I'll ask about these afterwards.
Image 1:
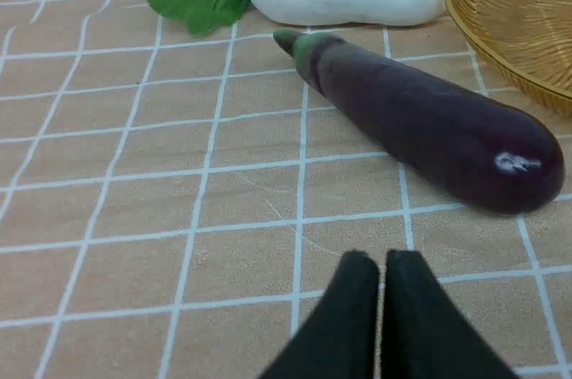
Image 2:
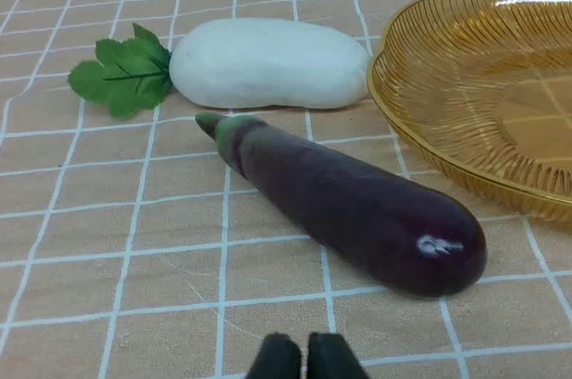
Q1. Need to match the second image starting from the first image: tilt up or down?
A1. up

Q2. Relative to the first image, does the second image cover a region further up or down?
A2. up

